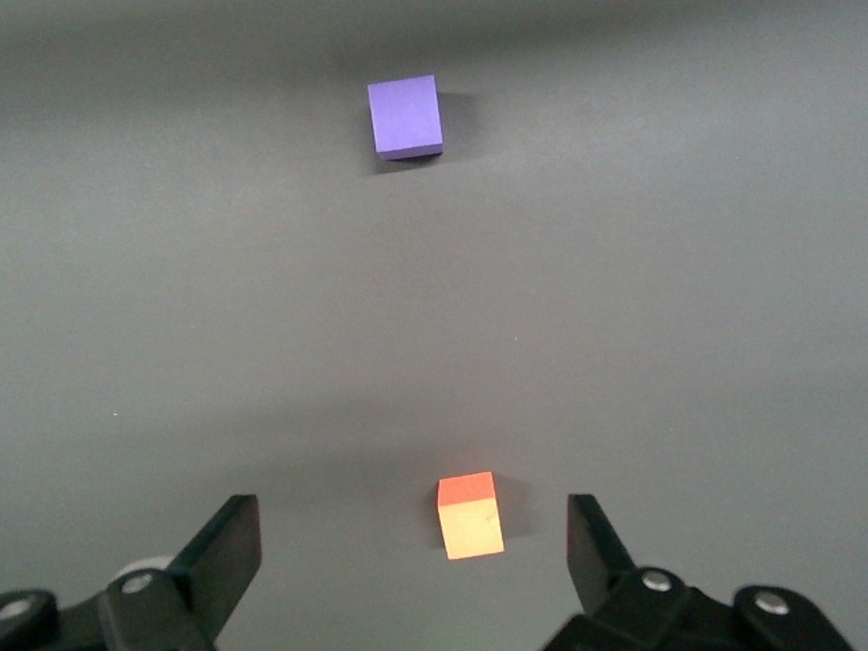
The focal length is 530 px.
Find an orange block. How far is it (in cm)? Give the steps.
Pixel: (465, 498)
Edge pixels: (463, 477), (475, 554)
Size in the image = √((475 − 463)² + (554 − 477)²) = 78 px
Real size ≈ 8.0 cm
Depth = focal length × real size ÷ size in the image = 530 × 8.0 ÷ 78 = 54.4 cm
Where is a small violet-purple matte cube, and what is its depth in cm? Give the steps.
Pixel: (404, 111)
Edge pixels: (373, 122), (439, 114)
Size in the image = √((439 − 373)² + (122 − 114)²) = 66 px
Real size ≈ 6.1 cm
Depth = focal length × real size ÷ size in the image = 530 × 6.1 ÷ 66 = 49.0 cm
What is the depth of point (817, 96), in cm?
51.0
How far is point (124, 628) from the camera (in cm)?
9.4
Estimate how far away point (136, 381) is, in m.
0.59
